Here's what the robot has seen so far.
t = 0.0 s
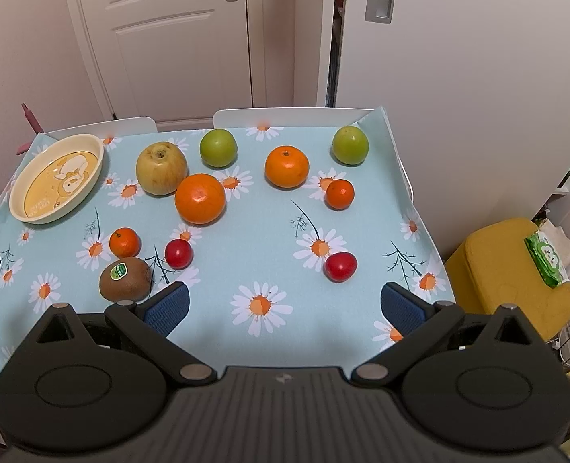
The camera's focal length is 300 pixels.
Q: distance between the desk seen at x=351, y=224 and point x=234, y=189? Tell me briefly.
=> About 160 mm, straight-line.
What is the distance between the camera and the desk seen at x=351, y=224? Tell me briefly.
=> 362 mm, roughly.
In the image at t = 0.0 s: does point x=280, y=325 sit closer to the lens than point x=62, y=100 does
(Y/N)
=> Y.
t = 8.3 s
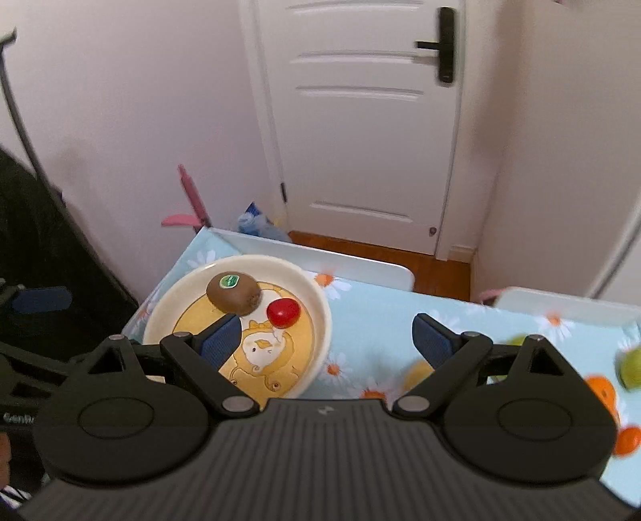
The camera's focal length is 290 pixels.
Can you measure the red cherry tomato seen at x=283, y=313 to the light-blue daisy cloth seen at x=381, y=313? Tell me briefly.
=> Best guess: 104 mm.
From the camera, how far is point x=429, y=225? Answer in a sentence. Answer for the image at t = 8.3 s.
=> I'd estimate 1290 mm.
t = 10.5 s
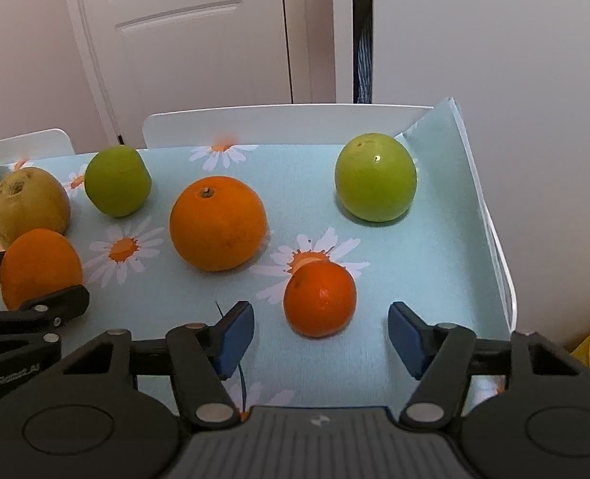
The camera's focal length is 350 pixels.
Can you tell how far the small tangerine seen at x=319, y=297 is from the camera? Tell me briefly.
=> Somewhere near 157 mm.
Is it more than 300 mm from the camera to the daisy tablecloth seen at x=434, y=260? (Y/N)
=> N.
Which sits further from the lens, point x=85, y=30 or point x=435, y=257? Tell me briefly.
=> Point x=85, y=30, I'd say.
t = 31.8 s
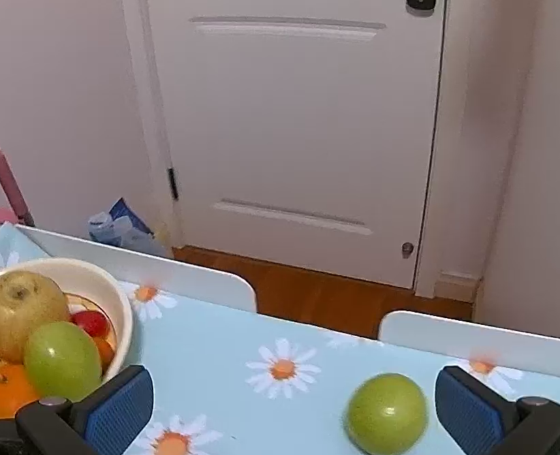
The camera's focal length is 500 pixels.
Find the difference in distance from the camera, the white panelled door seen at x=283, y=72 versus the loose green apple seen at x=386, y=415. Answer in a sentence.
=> I'd say 934 mm.
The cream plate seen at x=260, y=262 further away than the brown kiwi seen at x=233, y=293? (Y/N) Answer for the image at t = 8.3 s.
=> Y.
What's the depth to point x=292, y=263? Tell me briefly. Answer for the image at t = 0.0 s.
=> Around 331 mm.
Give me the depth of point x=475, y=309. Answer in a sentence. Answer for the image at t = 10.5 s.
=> It's roughly 164 mm from the lens.
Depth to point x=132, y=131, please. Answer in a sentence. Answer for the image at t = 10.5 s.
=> It's 1331 mm away.
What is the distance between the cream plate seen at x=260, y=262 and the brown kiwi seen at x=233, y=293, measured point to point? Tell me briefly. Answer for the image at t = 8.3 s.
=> Around 57 mm, point to point.
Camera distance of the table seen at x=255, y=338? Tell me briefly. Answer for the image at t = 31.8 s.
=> Depth: 394 mm.
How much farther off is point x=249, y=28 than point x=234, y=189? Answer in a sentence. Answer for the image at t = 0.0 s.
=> Point x=249, y=28 is farther by 636 mm.
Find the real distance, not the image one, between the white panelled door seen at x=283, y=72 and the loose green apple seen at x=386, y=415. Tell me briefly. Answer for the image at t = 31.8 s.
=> Around 1059 mm, point to point.
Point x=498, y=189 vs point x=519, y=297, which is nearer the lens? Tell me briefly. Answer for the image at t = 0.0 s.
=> Going with point x=519, y=297.
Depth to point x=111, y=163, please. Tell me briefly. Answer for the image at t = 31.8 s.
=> Depth: 1343 mm.
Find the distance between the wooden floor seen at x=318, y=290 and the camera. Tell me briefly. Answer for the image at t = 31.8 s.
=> Depth: 1518 mm.
